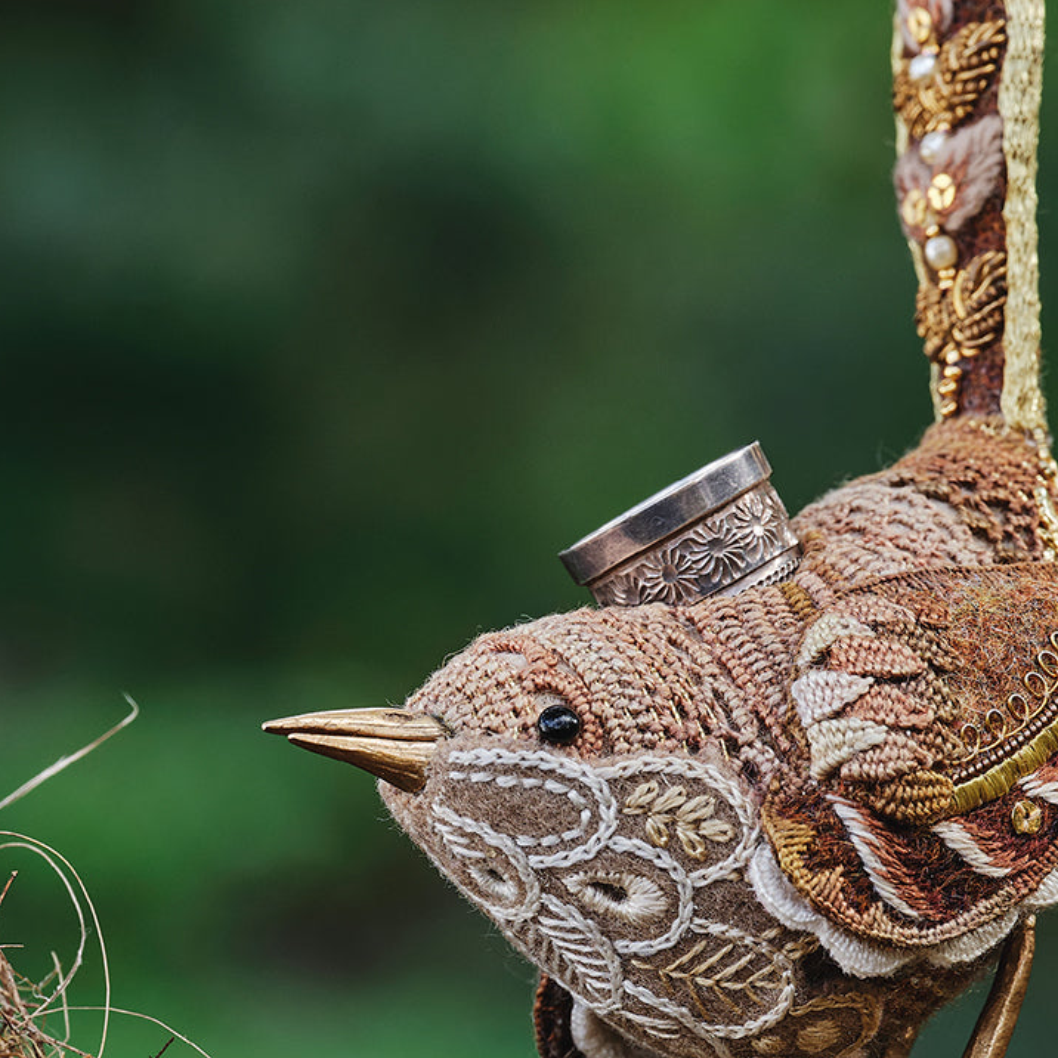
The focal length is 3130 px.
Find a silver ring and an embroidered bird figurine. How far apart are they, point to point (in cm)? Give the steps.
Silver ring: at (692, 540), depth ≈ 29.7 cm
Embroidered bird figurine: at (820, 717), depth ≈ 28.2 cm
Offset in the image plane ≈ 2.1 cm
Depth offset = 29.7 − 28.2 = 1.5 cm
Straight-line distance = √(offset in the image plane² + depth offset²) = √(2.1² + 1.5²) = 2.6 cm
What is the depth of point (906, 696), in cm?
28.3
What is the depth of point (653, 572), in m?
0.299
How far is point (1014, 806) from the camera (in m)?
0.289
